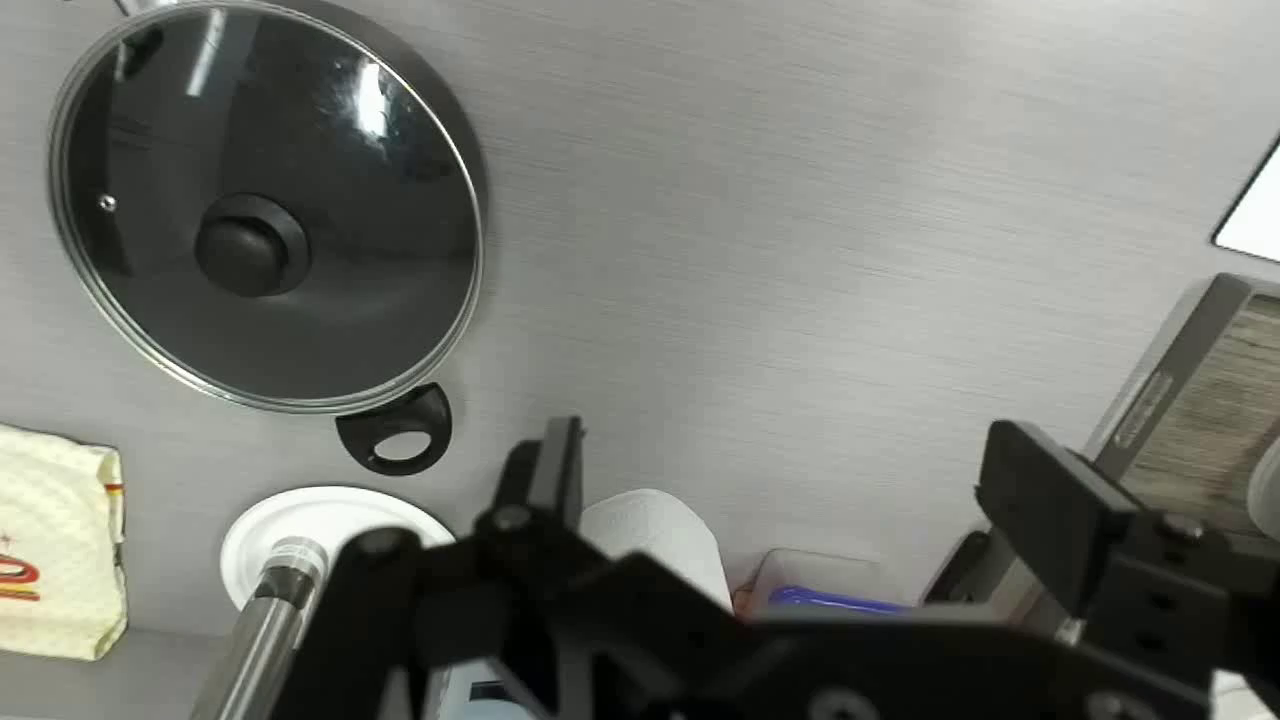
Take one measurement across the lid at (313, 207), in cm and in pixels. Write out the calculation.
Physical span ≈ 24.4 cm
Edges: (48, 197), (481, 214)
Apparent span = √((481 − 48)² + (214 − 197)²) = 433 px
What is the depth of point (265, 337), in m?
0.485
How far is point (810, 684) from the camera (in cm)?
7.5
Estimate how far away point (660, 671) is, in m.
0.081
